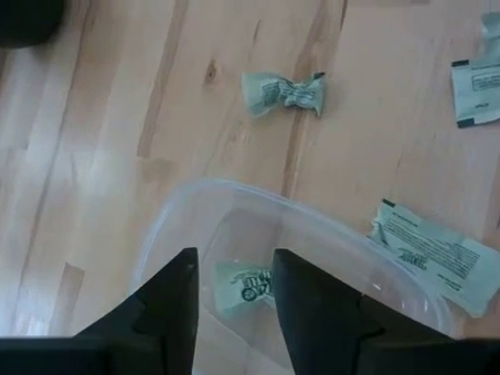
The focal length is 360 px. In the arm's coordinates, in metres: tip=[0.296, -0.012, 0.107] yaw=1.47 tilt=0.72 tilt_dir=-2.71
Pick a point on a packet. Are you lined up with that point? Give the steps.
Packet: pixel (444, 253)
Where the gripper would land, going straight down: (298, 278)
Error right in the picture: about 0.071 m
Error up in the picture: about 0.010 m
Picture right, in the arm's axes = (cos(yaw), sin(yaw)) = (cos(1.47), sin(1.47)) = (0.101, 0.995)
Picture up, in the arm's axes = (-sin(yaw), cos(yaw)) = (-0.995, 0.101)
Move = error right * picture right + error up * picture up = 0.071 * (0.101, 0.995) + 0.010 * (-0.995, 0.101) = (-0.003, 0.072) m
New position = tip + move = (0.296, -0.012) + (-0.003, 0.072) = (0.293, 0.060) m
Length of the move = sqrt((-0.003)^2 + 0.072^2) = 0.072 m
Lined up (within 0.02 m)? 0.072 >= 0.02, so no
